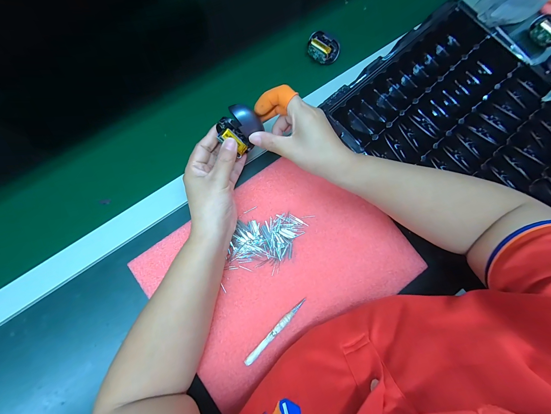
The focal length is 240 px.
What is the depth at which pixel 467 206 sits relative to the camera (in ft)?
0.91

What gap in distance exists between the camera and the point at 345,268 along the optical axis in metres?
0.34

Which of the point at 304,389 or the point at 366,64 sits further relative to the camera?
the point at 366,64

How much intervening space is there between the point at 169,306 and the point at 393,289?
0.982 feet

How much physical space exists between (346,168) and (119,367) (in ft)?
1.07

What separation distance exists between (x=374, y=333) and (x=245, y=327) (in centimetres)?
16.8

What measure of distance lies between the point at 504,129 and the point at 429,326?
35.9 centimetres

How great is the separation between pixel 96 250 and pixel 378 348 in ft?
1.26

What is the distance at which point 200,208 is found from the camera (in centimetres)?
27.9

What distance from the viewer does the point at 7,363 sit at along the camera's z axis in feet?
1.02

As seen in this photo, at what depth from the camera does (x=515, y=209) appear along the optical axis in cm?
26.9

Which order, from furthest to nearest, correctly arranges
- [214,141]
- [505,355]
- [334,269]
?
[334,269]
[214,141]
[505,355]

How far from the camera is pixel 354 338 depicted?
0.25 meters

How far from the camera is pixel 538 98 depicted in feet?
1.28

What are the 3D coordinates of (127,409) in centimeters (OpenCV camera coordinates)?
(-14.7, 20.1, 23.5)

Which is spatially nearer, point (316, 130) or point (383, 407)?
point (383, 407)

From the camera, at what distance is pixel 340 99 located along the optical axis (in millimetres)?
360

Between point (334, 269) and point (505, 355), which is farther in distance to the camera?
point (334, 269)

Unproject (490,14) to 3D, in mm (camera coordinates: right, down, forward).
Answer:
(398, -354, 438)

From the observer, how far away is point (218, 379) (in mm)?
311

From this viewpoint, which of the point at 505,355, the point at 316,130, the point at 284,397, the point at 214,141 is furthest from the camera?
the point at 214,141

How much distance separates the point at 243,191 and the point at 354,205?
0.17 metres

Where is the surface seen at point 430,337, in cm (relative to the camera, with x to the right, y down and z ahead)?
(13.6, 11.4, 20.8)
